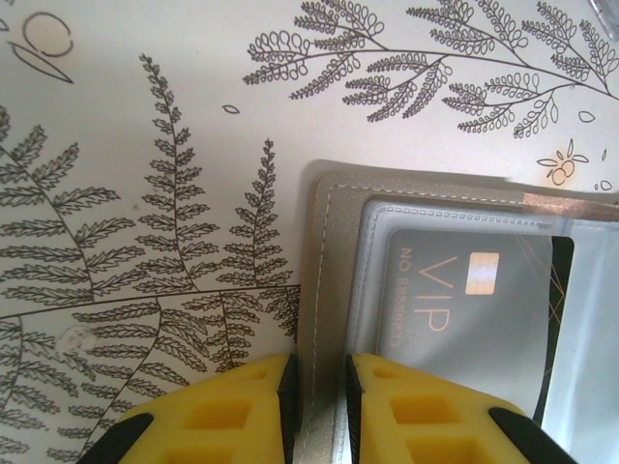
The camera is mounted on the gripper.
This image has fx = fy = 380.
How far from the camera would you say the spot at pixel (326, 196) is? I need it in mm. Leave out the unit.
87
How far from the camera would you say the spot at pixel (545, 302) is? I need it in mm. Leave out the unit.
105
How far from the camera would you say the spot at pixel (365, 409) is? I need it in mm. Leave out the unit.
64
